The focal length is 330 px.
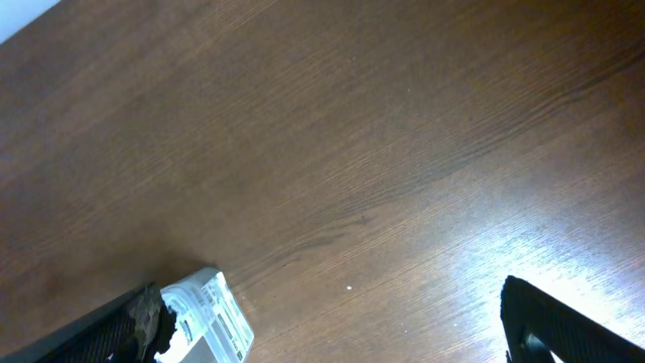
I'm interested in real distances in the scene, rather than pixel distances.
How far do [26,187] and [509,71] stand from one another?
2.014ft

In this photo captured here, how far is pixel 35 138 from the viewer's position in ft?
1.372

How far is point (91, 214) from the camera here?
41.7 centimetres

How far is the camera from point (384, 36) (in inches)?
14.78

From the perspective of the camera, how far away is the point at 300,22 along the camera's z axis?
0.383 m

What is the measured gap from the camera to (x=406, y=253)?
38.7 cm

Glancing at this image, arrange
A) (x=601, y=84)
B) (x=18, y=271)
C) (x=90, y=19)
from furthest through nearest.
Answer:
(x=18, y=271), (x=90, y=19), (x=601, y=84)

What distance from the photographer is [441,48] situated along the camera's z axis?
0.371 meters

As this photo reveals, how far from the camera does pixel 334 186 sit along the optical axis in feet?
1.277

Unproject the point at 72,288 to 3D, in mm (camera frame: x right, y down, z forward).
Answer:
(-325, 143, 425)

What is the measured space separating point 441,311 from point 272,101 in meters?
0.321

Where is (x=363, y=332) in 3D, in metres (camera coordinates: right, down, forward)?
(0.053, 0.185, 0.397)

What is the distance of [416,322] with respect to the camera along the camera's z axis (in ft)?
1.282

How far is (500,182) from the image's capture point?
373 mm

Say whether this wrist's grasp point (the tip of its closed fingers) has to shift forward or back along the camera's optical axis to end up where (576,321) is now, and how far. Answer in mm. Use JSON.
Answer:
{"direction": "back", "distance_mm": 28}

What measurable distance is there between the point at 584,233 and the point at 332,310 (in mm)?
304

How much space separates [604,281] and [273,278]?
384 millimetres

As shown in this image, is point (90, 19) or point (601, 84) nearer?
point (601, 84)

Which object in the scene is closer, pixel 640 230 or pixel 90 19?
pixel 640 230

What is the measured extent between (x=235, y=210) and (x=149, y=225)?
0.114 metres

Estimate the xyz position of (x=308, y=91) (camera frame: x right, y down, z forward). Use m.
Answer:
(-0.013, -0.105, 0.386)

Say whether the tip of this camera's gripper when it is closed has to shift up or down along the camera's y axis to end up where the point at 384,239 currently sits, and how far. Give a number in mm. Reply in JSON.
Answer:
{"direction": "down", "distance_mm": 35}

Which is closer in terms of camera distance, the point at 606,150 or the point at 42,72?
the point at 606,150

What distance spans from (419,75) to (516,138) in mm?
131

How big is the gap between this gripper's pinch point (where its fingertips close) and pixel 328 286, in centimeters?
31.7

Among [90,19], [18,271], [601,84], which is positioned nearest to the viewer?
[601,84]

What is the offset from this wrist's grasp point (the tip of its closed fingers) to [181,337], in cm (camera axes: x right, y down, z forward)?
(-11.9, 10.1, 18.7)
